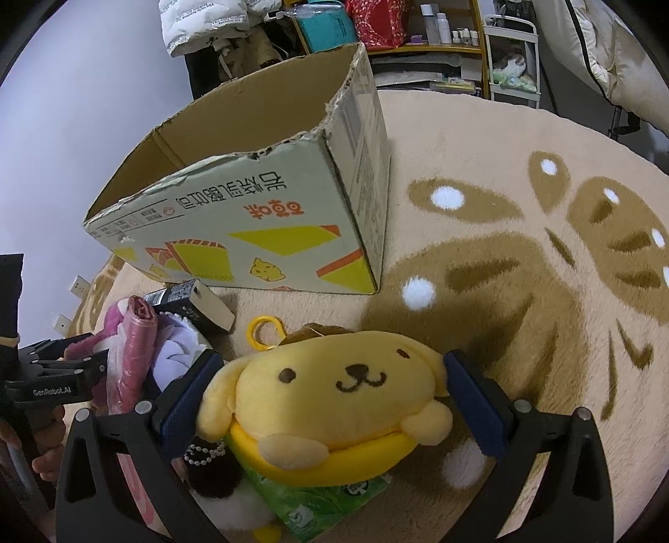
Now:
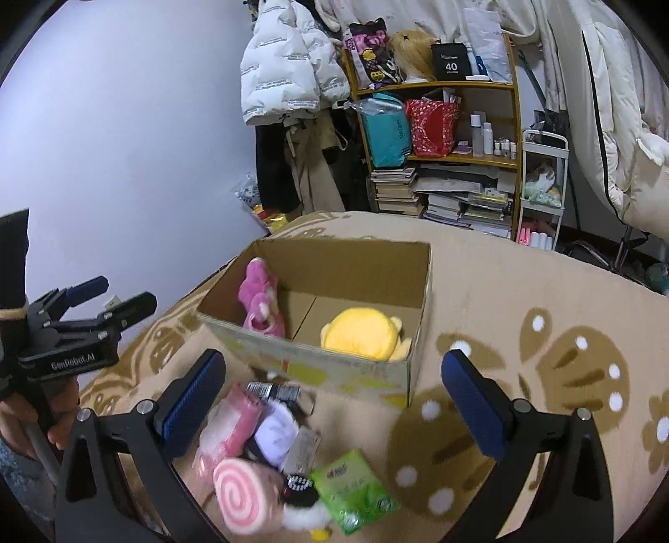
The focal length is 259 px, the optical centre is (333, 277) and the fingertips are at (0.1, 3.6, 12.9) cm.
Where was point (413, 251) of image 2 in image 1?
[338, 57]
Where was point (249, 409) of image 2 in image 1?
[138, 326]
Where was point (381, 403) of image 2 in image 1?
[329, 290]
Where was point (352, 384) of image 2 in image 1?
[265, 258]
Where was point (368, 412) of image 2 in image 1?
[315, 312]
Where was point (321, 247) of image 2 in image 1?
[223, 97]
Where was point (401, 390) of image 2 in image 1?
[345, 244]
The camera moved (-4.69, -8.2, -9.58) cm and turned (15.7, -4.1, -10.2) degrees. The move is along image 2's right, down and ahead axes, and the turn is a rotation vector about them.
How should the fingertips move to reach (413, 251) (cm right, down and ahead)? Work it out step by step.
Match in image 1: (338, 57)
Lens distortion: too large to triangulate
Depth by eye ≈ 27.1 cm
Right of the camera ≈ 8.7 cm
Down from the camera ≈ -2.8 cm
From the fingertips = (right, down, depth) - fingertips = (8.7, -2.8, 27.1) - (0.1, 3.6, 12.9) = (8.6, -6.4, 14.2) cm
Between the fingers? no
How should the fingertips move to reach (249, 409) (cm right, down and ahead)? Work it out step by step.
Match in image 1: (138, 326)
Lens distortion: too large to triangulate
Depth by eye ≈ 20.7 cm
Right of the camera ≈ -7.7 cm
Down from the camera ≈ 12.3 cm
From the fingertips = (right, down, depth) - fingertips = (-7.7, 12.3, 20.7) - (0.1, 3.6, 12.9) = (-7.8, 8.7, 7.8) cm
Between the fingers? no
